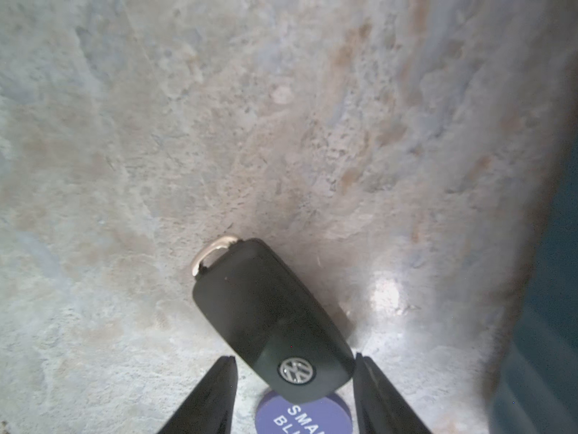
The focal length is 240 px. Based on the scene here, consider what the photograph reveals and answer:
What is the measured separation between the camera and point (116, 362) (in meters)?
0.114

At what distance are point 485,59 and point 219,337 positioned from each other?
127mm

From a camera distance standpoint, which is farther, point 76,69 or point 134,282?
point 134,282

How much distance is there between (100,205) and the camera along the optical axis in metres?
0.089

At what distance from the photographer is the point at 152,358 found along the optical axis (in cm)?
11.1

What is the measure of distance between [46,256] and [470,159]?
6.17 inches

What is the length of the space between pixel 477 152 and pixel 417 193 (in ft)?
0.064

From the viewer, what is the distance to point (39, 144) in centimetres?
8.4

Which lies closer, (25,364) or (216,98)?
(216,98)

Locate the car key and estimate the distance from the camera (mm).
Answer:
(266, 315), 79 mm

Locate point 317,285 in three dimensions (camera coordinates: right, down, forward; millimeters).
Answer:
(11, 25, 91)

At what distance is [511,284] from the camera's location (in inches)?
3.29

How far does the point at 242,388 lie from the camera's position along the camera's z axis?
4.42 inches

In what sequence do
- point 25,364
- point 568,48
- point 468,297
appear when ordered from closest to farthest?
point 568,48
point 468,297
point 25,364

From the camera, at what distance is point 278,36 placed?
6.8 cm

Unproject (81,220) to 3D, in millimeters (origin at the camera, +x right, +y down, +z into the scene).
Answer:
(-76, 1, 92)

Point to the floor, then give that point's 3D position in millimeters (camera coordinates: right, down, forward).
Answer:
(127, 150), at (-53, -20, 82)

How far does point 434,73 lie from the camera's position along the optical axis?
67mm

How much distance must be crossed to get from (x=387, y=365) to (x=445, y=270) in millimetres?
46
